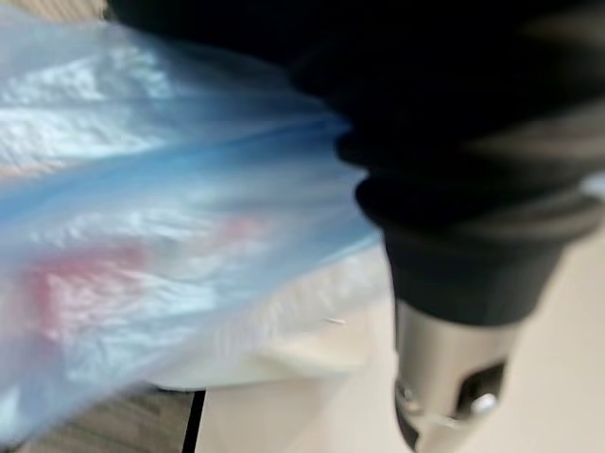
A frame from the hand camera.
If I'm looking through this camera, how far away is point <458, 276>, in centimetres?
12.7cm

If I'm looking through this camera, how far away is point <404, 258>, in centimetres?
10.2cm

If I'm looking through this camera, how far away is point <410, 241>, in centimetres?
9.4cm

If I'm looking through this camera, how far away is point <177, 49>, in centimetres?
12.2cm

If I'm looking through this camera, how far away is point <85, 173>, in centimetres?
17.7cm

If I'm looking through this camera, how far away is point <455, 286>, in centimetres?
13.0cm

